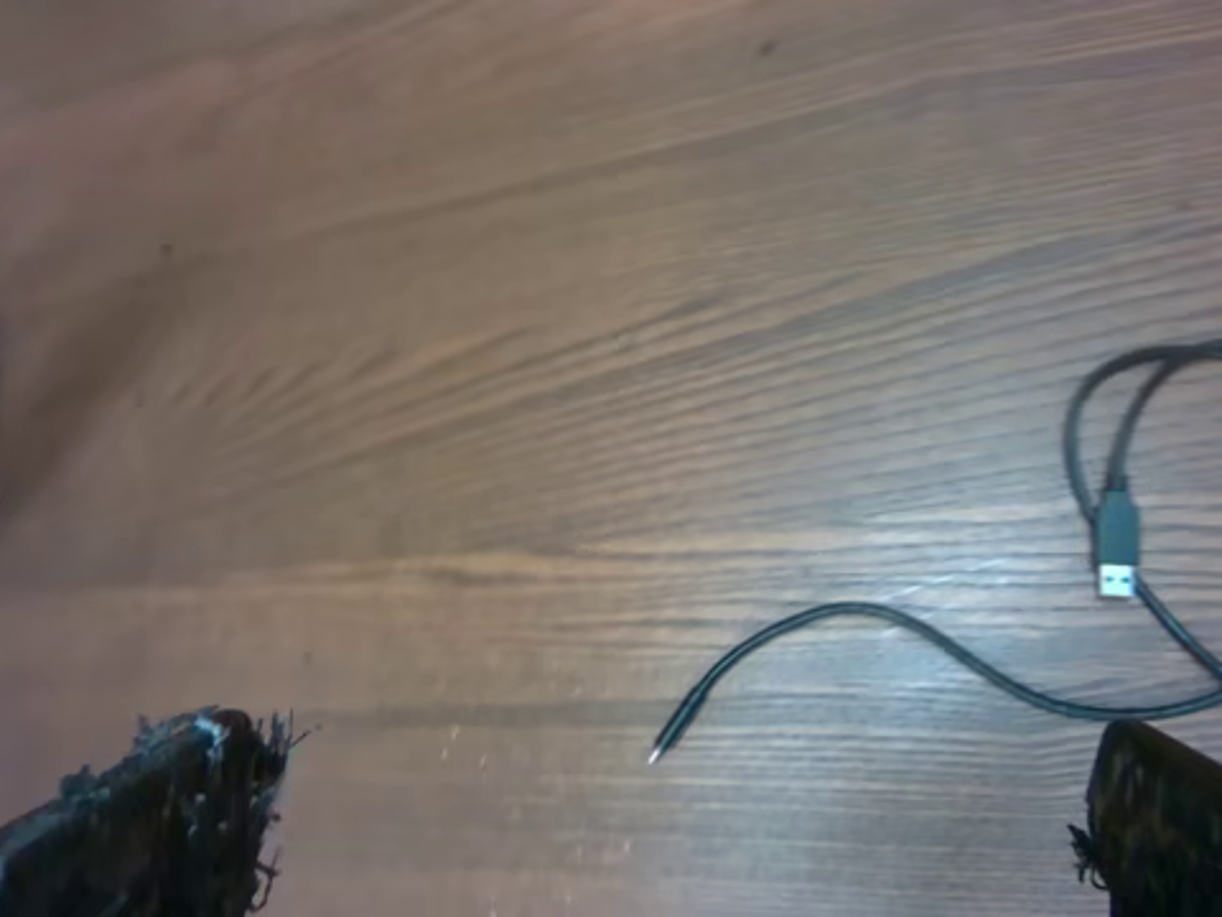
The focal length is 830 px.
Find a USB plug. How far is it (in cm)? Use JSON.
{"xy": [1116, 510], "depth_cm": 32.3}
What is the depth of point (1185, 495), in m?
0.330
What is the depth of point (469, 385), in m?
0.439
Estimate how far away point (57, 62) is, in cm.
61.0
